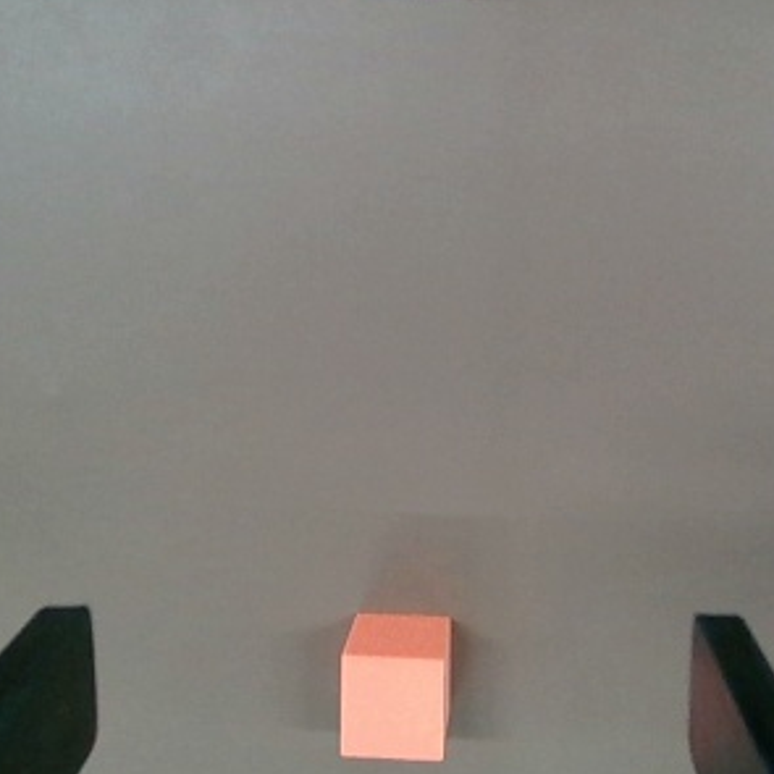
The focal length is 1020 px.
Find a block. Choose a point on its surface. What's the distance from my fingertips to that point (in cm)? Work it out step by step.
Where the fingertips would meet: pixel (401, 633), depth: about 16.4 cm
Block: pixel (394, 665), depth: about 59.1 cm
Forward = object depth - fingertip depth = 59.1 - 16.4 = 42.7 cm
Right of the fingertips: about -3.2 cm
Down from the fingertips: about 17.5 cm
Distance = sqrt(forward^2 + right^2 + down^2) = sqrt(42.7^2 + (-3.2)^2 + 17.5^2) = 46.3 cm
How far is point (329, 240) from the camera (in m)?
0.620
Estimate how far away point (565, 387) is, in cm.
62.5
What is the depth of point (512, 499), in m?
0.633
